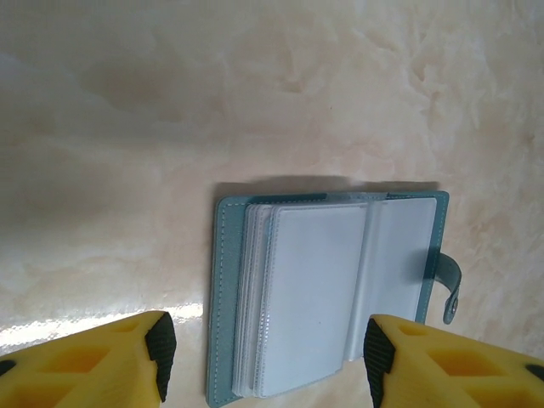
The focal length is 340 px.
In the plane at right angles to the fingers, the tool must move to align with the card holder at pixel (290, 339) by 1.0 cm right and 5.6 cm down.
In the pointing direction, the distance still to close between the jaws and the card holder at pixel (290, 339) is 4.8 cm.
